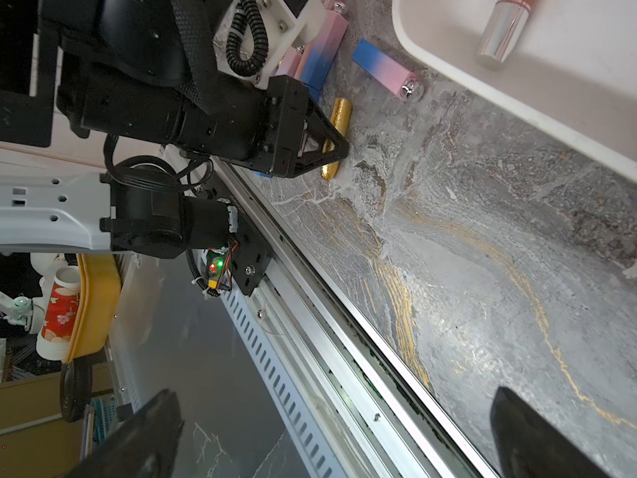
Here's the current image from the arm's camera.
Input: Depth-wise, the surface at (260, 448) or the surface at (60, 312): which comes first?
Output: The surface at (260, 448)
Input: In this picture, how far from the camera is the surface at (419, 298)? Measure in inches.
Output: 10.0 in
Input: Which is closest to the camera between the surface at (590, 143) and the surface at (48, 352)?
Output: The surface at (590, 143)
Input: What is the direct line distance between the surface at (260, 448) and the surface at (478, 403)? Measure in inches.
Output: 10.5 in
